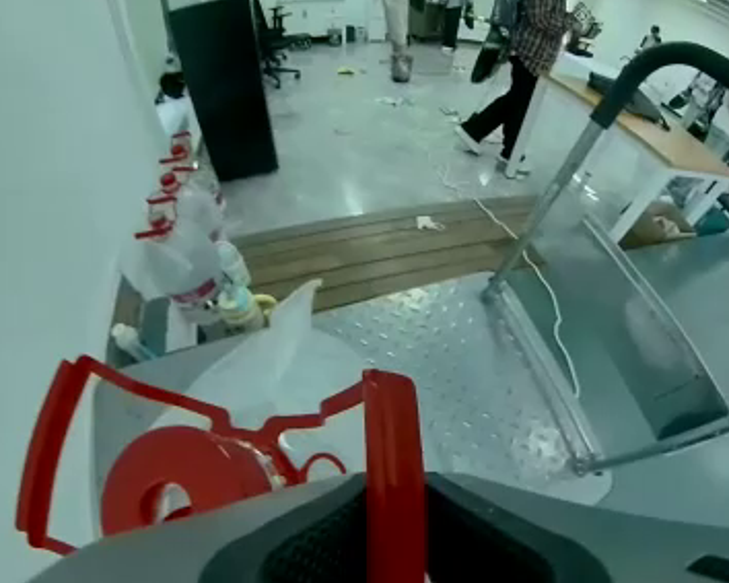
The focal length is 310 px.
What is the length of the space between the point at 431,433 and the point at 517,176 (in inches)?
84.11

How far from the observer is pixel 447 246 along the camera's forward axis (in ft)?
4.668

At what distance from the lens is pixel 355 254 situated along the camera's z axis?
137.8 cm

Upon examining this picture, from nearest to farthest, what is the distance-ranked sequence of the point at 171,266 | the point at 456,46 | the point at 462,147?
the point at 171,266
the point at 462,147
the point at 456,46

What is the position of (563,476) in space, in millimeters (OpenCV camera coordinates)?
(426, 396, 521)

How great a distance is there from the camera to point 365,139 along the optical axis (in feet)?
7.661

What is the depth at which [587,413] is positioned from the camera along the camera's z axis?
0.700 meters

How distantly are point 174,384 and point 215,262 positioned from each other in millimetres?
601

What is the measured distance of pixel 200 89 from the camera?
1.490m

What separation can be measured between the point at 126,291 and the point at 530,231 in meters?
1.171

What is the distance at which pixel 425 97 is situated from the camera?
9.831ft

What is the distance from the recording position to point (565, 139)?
2093 millimetres

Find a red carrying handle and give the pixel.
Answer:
(392,501)

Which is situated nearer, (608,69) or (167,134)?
(167,134)

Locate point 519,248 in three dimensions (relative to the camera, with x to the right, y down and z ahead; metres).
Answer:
(0.341, -0.101, 0.638)

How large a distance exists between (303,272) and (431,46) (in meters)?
5.781

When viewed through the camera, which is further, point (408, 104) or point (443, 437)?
point (408, 104)

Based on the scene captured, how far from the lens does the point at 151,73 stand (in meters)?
1.822

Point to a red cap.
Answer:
[176,483]
